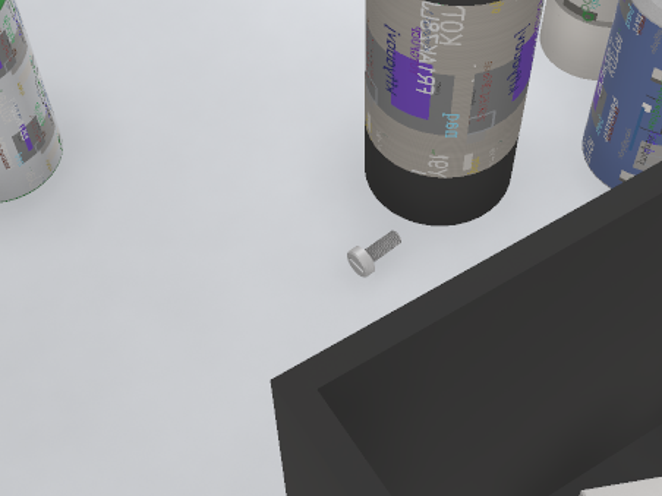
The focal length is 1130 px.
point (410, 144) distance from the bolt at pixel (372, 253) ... 59 mm
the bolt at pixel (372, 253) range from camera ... 547 mm
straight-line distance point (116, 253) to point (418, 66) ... 185 mm
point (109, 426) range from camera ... 510 mm
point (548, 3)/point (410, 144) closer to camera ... point (410, 144)
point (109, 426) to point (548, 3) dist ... 320 mm
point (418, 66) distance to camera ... 478 mm
